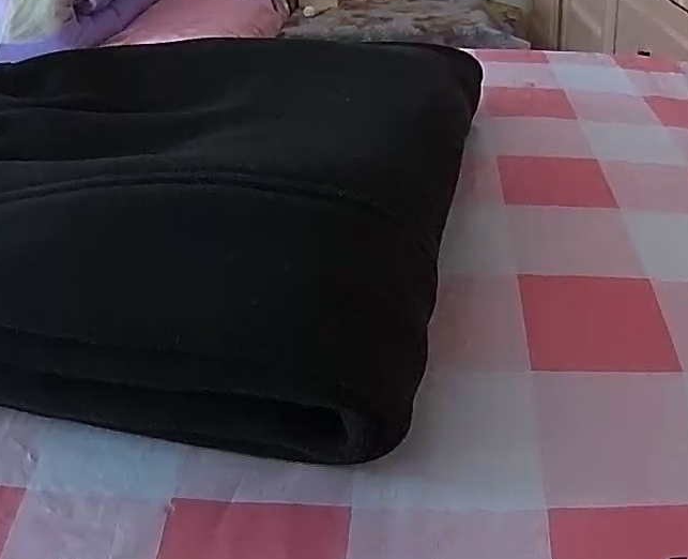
- the point at 472,35 range from camera (cm): 135
- the point at 440,331/the point at 235,165 closer to camera: point at 235,165
- the point at 143,96 depth (cm): 31
- point-to-point distance the point at 235,165–the point at 472,35 (cm): 129
